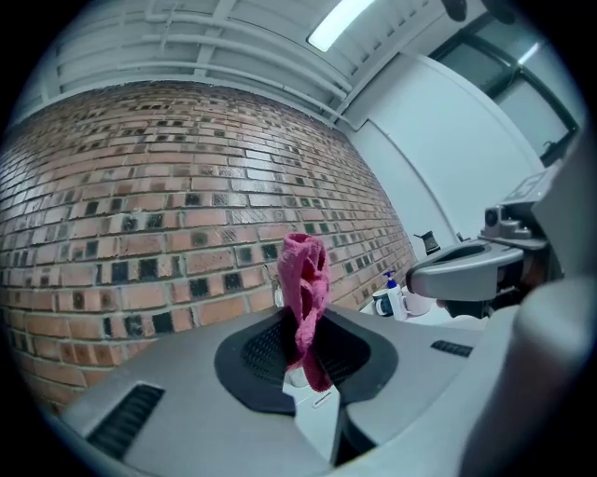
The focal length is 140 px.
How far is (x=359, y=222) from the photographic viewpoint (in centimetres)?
73.9

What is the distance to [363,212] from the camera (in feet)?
2.652

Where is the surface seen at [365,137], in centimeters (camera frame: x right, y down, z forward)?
(75.2, -115.1, 133.0)

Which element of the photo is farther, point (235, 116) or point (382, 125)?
point (382, 125)

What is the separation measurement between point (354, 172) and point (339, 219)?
2.108ft

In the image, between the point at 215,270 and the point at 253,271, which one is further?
the point at 253,271

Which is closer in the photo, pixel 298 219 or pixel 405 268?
pixel 298 219

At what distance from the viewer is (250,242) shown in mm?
379

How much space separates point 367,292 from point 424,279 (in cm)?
53.7

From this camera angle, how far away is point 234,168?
0.445m

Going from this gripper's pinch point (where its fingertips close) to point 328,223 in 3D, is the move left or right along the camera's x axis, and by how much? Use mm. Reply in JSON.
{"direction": "right", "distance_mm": 116}

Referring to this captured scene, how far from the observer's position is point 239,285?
0.320m

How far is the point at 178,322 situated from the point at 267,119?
1.031 metres

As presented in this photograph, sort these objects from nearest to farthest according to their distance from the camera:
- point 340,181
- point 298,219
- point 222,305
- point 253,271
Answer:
point 222,305 → point 253,271 → point 298,219 → point 340,181

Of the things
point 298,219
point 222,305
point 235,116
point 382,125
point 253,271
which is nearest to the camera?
point 222,305

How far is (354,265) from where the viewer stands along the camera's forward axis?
0.574 metres

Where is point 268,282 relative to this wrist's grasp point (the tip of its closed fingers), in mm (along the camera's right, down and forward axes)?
(-92, 69, 252)

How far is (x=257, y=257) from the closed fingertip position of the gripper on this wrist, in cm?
29.1

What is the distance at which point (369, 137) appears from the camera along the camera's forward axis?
1.287m

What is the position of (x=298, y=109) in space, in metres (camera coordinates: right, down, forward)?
(-0.016, -1.242, 1.084)

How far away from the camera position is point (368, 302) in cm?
53.2

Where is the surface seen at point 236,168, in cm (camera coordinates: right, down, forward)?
(-22.6, -24.8, 44.9)

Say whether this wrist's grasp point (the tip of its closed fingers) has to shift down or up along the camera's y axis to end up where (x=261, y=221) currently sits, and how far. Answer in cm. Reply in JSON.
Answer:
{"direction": "up", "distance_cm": 10.3}

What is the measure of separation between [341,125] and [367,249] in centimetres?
176.7

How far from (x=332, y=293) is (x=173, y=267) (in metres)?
0.466

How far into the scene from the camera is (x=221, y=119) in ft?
1.665

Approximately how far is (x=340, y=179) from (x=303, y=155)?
0.279 metres
